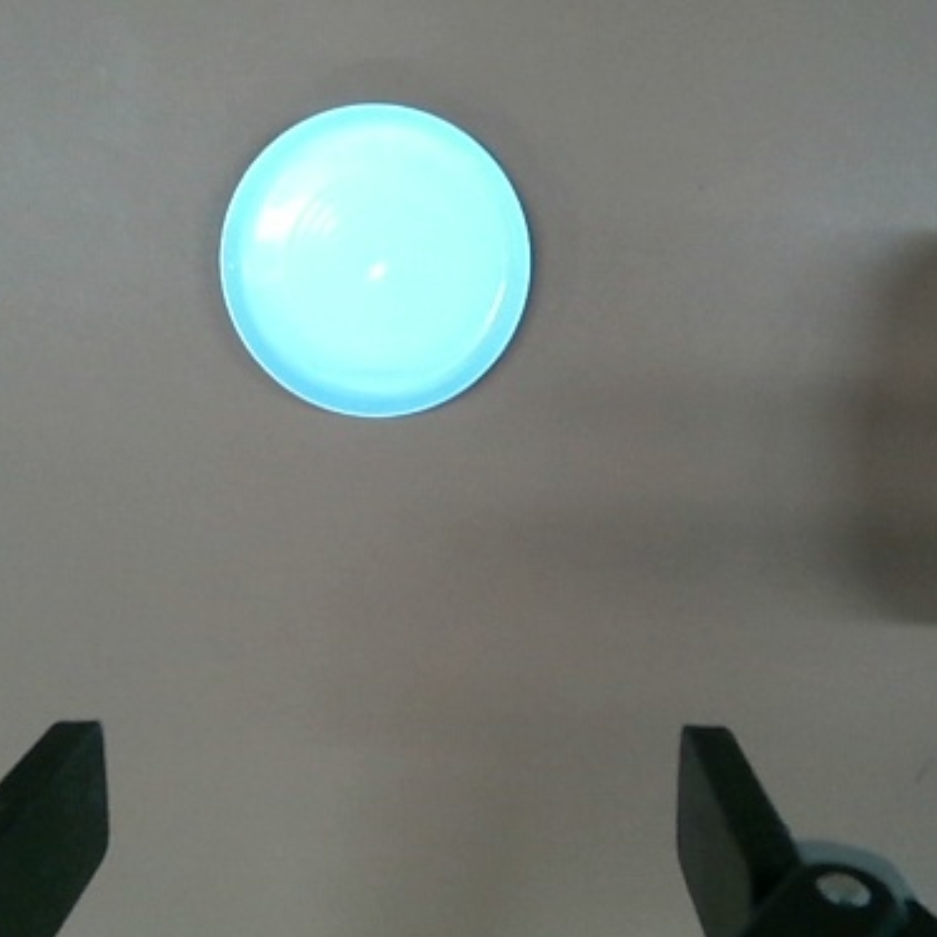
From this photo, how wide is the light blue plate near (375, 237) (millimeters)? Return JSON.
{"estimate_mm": 183}

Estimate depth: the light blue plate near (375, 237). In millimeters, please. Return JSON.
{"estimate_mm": 590}

